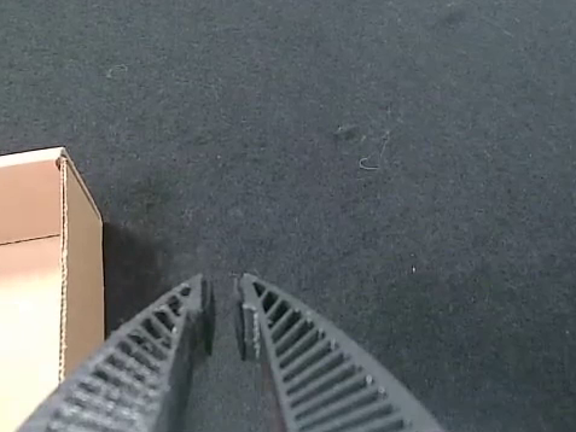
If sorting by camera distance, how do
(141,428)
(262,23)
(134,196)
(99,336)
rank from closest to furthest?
1. (141,428)
2. (99,336)
3. (134,196)
4. (262,23)

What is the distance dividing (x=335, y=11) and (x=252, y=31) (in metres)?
0.05

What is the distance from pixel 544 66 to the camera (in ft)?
0.97

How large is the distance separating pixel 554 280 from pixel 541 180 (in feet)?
0.17

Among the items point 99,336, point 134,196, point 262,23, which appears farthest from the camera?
point 262,23

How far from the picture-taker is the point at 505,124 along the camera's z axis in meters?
0.28

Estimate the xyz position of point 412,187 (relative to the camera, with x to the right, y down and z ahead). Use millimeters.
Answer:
(58, -13, 257)

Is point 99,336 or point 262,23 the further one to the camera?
point 262,23

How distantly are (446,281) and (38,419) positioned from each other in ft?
0.58

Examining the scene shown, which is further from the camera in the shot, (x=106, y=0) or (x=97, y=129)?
(x=106, y=0)

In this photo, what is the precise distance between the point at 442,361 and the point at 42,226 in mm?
175

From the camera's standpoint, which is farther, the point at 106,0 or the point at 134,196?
the point at 106,0

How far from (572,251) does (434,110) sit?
0.10 metres

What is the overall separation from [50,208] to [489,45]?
242 millimetres

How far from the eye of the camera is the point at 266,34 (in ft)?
1.06

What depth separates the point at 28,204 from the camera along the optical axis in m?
0.22

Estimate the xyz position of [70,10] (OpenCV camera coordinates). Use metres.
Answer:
(-0.140, -0.133, 0.350)

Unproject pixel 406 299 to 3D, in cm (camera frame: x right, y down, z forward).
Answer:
(4.8, 3.4, 22.5)

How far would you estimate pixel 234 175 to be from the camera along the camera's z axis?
266mm

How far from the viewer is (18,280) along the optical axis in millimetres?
235

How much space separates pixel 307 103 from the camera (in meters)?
0.29

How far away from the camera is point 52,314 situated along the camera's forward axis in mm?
227

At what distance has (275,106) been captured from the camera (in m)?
0.29
